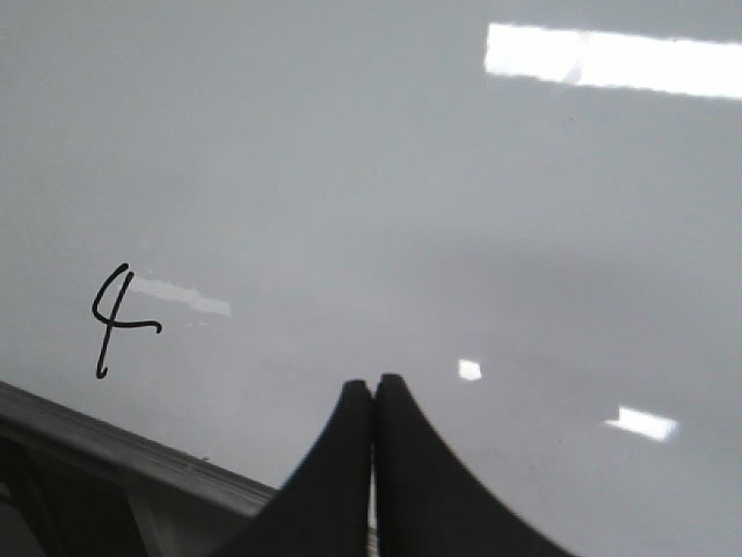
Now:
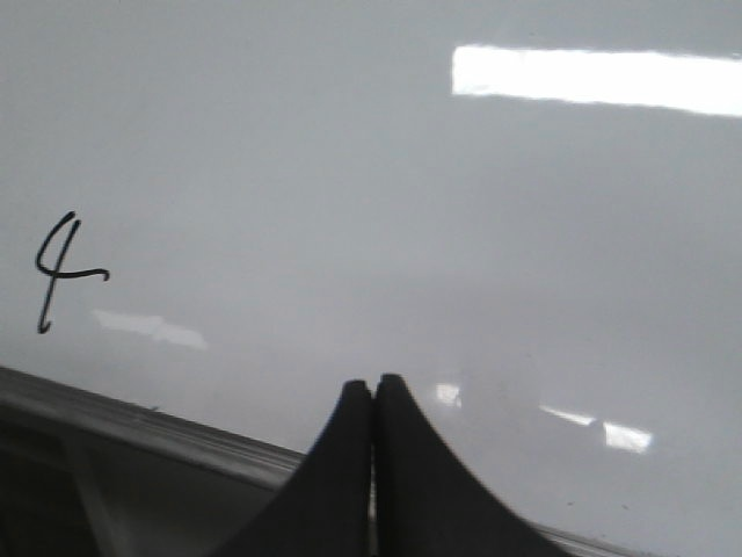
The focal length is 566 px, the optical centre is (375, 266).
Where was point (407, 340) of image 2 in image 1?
[444, 414]
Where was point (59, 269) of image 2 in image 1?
[114, 318]
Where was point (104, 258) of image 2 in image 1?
[157, 310]
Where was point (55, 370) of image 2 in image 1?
[112, 415]
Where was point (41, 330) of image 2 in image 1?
[99, 375]
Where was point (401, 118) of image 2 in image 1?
[444, 193]
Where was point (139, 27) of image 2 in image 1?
[188, 83]
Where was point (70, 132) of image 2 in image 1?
[122, 185]
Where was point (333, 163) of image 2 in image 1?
[375, 233]
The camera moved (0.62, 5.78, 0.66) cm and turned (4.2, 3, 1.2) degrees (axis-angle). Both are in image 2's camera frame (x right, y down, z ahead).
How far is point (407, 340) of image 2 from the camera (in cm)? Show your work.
Match in image 1: (444, 414)
Lens distortion: small
Corrected for the turn = (444, 414) rotated by (-4.2, -3, -1.2) degrees = (419, 457)
Parallax in y = 457 - 340 = 117 px
Pixels from centre = 457 - 266 = 191 px
Depth = (focal length * move down - pixels from centre * move ahead) / parallax = (566 * 5.78 - 191 * 0.66) / 117 = (3271.48 - 126.06) / 117 = 3145.42 / 117 = 26.9 cm
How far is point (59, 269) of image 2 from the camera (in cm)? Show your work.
Match in image 1: (114, 318)
Lens distortion: small
Corrected for the turn = (114, 318) rotated by (-4.2, -3, -1.2) degrees = (76, 368)
Parallax in y = 368 - 269 = 99 px
Pixels from centre = 368 - 266 = 102 px
Depth = (focal length * move down - pixels from centre * move ahead) / parallax = (566 * 5.78 - 102 * 0.66) / 99 = (3271.48 - 67.32) / 99 = 3204.16 / 99 = 32.4 cm
